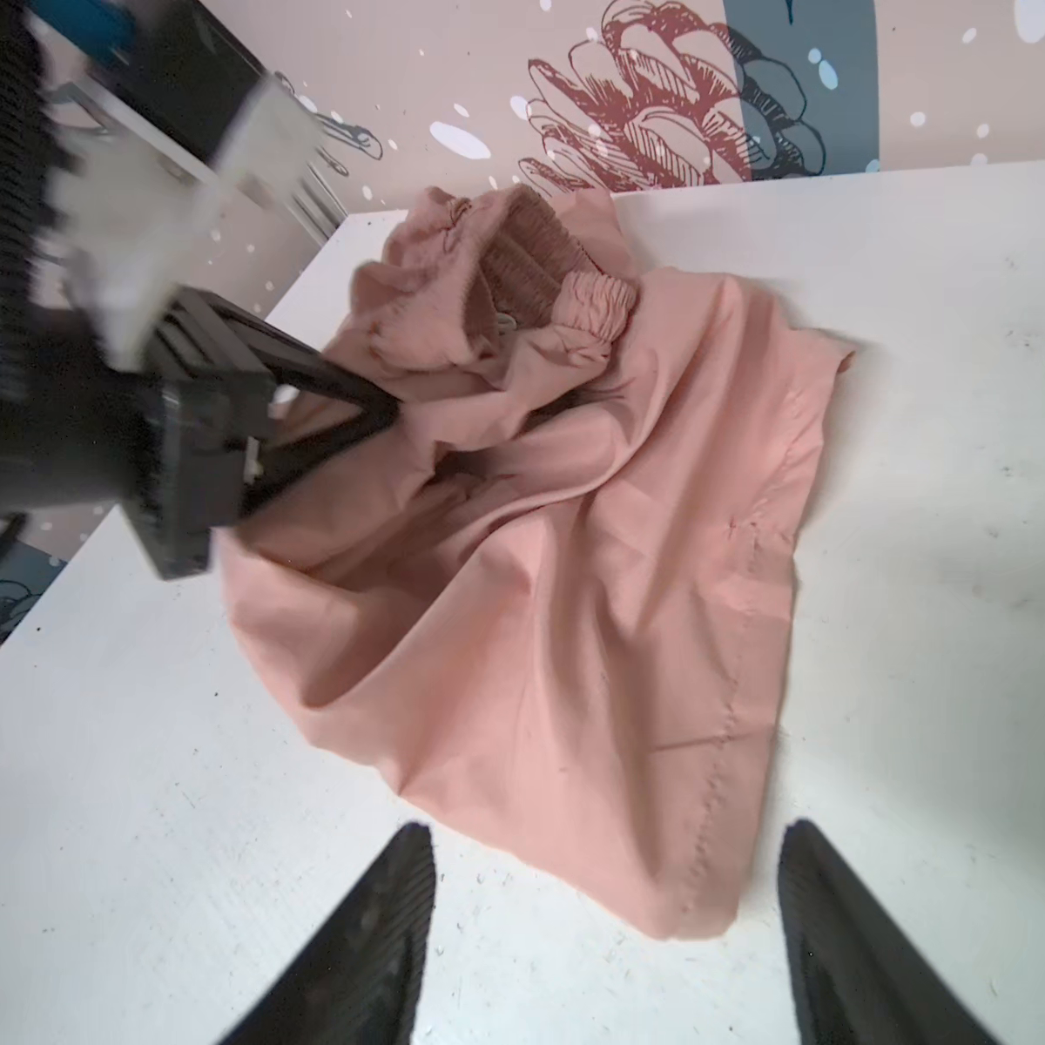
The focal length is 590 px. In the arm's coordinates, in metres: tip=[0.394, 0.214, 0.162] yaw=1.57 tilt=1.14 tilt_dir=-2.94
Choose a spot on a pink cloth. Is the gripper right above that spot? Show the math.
Pink cloth: at (508, 600)
Where the gripper would land: (770, 911)
Gap right in the picture ≈ -0.096 m
Gap up in the picture ≈ 0.116 m
Picture right, in the arm's axes = (cos(yaw), sin(yaw)) = (cos(1.57), sin(1.57)) = (0.001, 1.000)
Picture up, in the arm's axes = (-sin(yaw), cos(yaw)) = (-1.000, 0.001)
Move = gap right · picture right + gap up · picture up = -0.096 · (0.001, 1.000) + 0.116 · (-1.000, 0.001) = (-0.116, -0.096) m
Target = tip + move = (0.394, 0.214) + (-0.116, -0.096) = (0.278, 0.118) m
Length of the move = √((-0.116)² + (-0.096)²) = 0.151 m
Lined up (within 0.02 m)? 0.151 ≥ 0.02, so no
